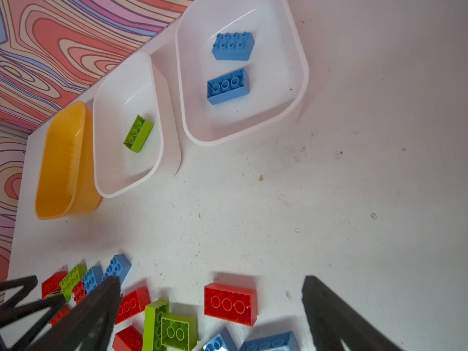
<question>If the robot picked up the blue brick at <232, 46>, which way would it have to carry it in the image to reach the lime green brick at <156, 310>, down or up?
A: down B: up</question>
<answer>A: down</answer>
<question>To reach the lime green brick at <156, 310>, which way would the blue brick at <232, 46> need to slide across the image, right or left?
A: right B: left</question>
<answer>B: left</answer>
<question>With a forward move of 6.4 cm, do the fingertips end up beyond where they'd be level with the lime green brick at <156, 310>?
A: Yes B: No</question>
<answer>B: No</answer>
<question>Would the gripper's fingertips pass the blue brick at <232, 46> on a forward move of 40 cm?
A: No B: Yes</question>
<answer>B: Yes</answer>
